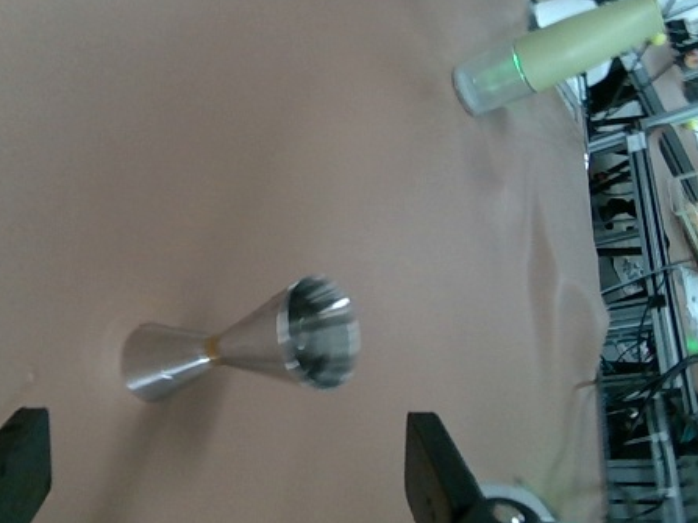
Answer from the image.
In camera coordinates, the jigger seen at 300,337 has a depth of 10.5in.
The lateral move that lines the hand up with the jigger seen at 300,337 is 0.9in right.
